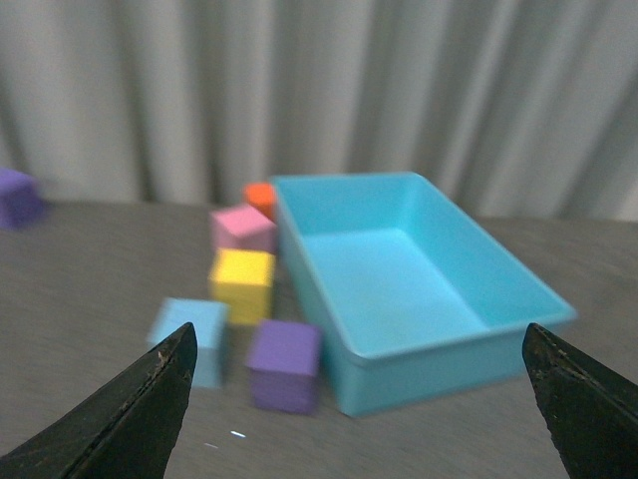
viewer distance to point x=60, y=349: 0.399 m
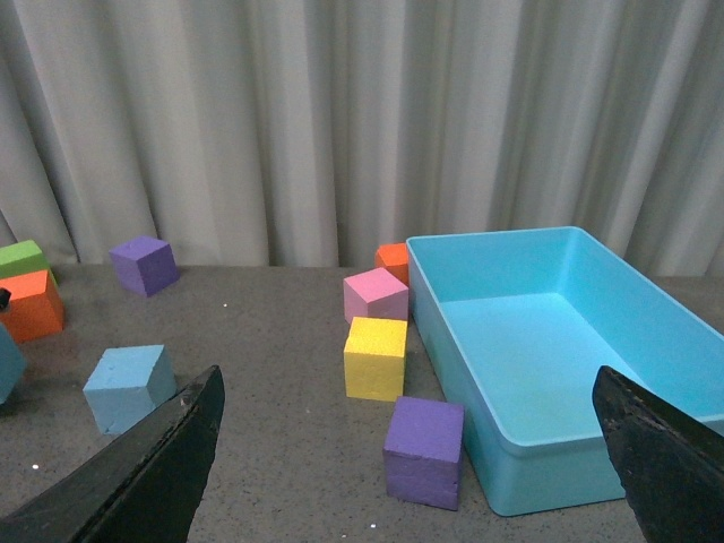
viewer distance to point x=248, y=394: 0.474 m
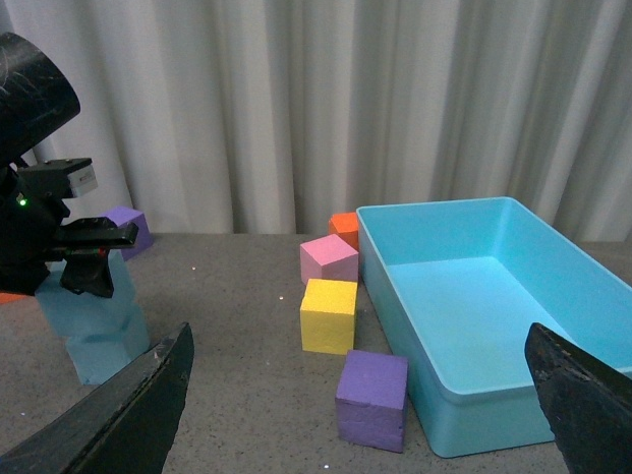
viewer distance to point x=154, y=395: 0.079 m
